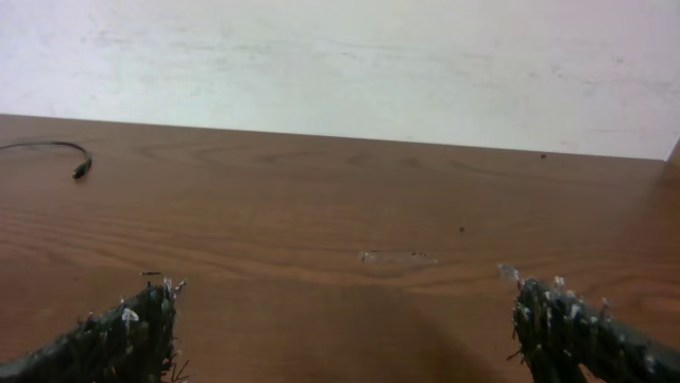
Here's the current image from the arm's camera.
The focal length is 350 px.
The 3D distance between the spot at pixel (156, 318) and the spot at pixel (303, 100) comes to 538 mm.
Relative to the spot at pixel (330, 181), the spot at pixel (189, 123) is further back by 141 mm.
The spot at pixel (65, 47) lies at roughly 570 mm from the camera.
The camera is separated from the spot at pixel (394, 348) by 272 mm.
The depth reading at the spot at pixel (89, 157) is 505 mm.
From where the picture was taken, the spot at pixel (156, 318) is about 86 mm away.
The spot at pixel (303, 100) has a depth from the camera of 591 mm.
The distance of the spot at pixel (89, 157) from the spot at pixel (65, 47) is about 220 mm.
